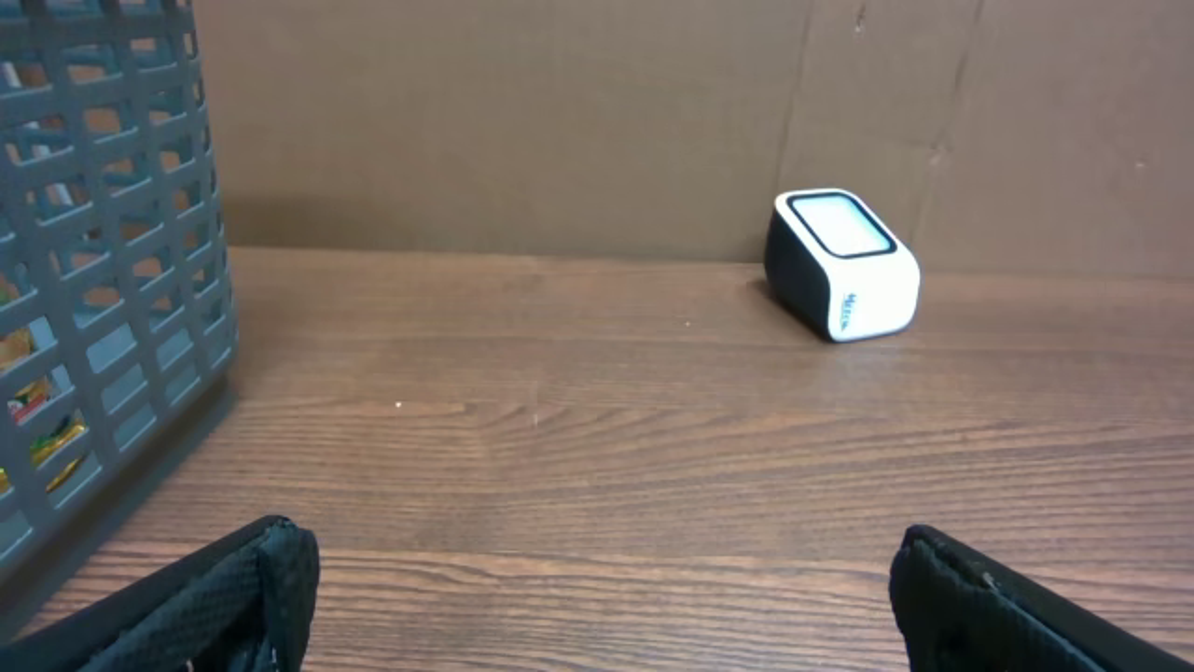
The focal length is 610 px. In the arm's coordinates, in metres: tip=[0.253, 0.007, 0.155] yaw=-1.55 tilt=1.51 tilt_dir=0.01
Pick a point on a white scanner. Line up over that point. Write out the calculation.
White scanner: pixel (844, 264)
Going straight down, the gripper lands: below the picture
Gap right in the picture ≈ 0.197 m
Gap up in the picture ≈ 0.369 m
Picture right, in the arm's axes = (cos(yaw), sin(yaw)) = (cos(-1.55), sin(-1.55)) = (0.021, -1.000)
Picture up, in the arm's axes = (-sin(yaw), cos(yaw)) = (1.000, 0.021)
Move = gap right × picture right + gap up × picture up = 0.197 × (0.021, -1.000) + 0.369 × (1.000, 0.021) = (0.373, -0.189) m
Goal = tip + move = (0.253, 0.007) + (0.373, -0.189) = (0.626, -0.182) m
Distance to move = √(0.373² + (-0.189)²) = 0.418 m
Lined up before the move (within 0.02 m)? 0.418 ≥ 0.02, so no
